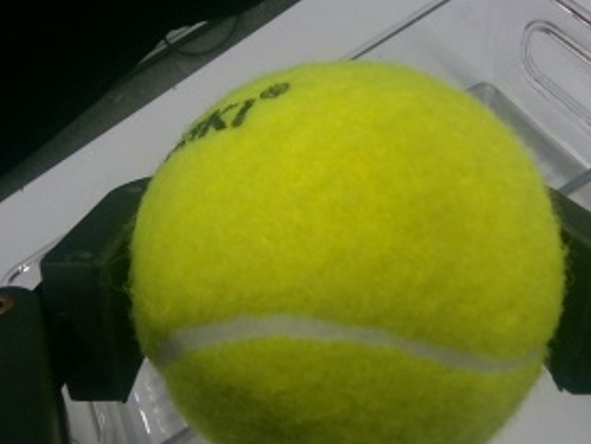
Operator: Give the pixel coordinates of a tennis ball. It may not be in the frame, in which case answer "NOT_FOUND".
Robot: (344,270)
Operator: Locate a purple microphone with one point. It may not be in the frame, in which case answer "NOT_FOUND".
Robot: NOT_FOUND
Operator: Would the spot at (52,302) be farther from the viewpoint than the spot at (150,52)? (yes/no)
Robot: No.
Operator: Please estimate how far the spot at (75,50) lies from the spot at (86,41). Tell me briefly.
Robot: ~3.3 centimeters
